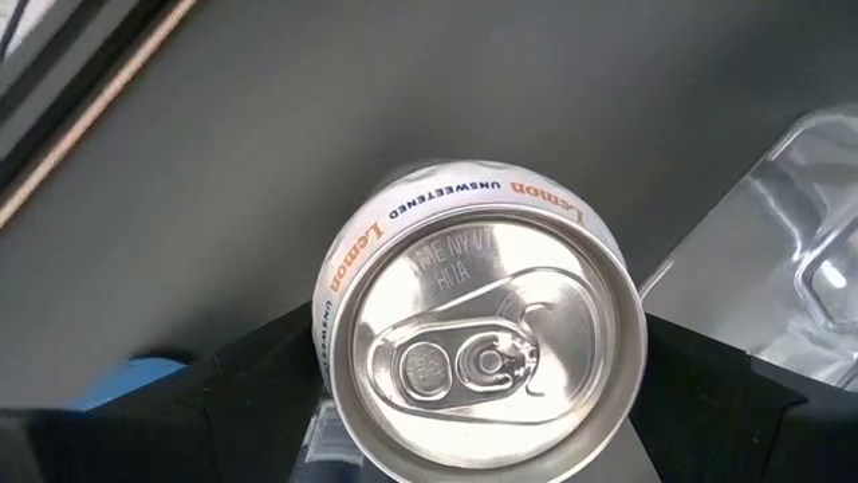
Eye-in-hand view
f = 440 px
Measured at the fingertips, my distance to the white lemon can seen at [476, 350] is 0.028 metres.
